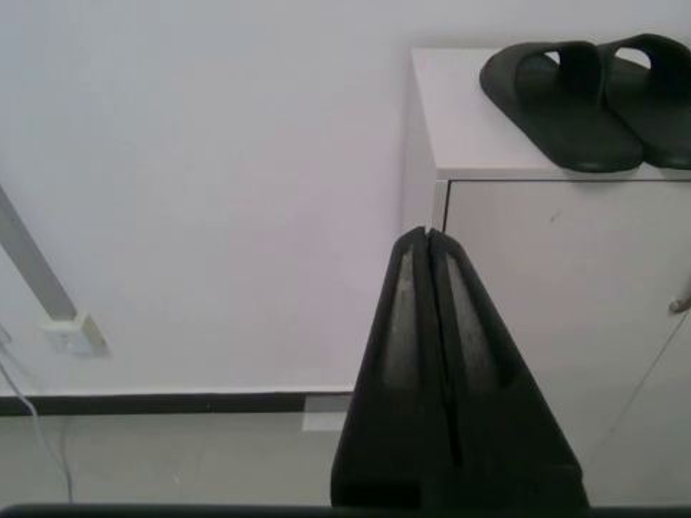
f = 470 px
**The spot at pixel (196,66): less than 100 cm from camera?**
yep

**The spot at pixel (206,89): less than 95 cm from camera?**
yep

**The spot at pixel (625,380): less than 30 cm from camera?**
nope

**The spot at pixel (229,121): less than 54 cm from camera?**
nope

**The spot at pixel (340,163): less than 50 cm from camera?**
nope

